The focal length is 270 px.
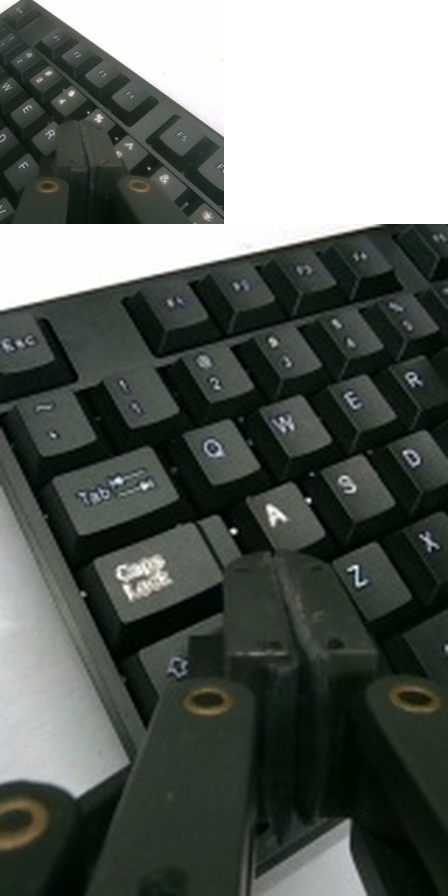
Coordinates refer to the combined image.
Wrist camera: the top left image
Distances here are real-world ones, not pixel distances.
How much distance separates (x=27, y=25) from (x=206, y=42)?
0.110m

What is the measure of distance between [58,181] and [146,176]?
5.4 centimetres

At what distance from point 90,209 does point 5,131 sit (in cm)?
6.7

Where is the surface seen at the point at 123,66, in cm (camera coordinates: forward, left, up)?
(14.4, -0.5, 2.3)

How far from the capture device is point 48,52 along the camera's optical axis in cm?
14.9

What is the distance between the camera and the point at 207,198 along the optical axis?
10.9 cm

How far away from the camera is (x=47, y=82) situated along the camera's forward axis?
0.445ft

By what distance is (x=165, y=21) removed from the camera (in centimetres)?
19.1

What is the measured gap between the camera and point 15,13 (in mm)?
166

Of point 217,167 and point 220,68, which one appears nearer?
point 217,167

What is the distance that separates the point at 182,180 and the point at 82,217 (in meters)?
0.051

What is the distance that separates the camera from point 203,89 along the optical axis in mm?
161

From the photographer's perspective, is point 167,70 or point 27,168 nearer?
point 27,168

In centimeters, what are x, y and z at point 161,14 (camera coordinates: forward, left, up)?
(19.4, -3.2, 6.5)

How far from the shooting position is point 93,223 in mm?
76

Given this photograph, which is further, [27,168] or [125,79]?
[125,79]

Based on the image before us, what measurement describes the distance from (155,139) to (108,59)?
51 millimetres

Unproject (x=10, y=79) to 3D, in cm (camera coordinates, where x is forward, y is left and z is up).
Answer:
(13.7, 5.4, 1.7)

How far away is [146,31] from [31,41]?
0.249ft

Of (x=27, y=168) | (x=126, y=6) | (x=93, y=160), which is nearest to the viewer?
(x=93, y=160)

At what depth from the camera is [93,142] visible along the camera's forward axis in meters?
0.086

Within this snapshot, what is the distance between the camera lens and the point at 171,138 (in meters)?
0.119

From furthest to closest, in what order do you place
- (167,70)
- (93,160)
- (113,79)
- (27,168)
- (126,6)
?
(126,6), (167,70), (113,79), (27,168), (93,160)
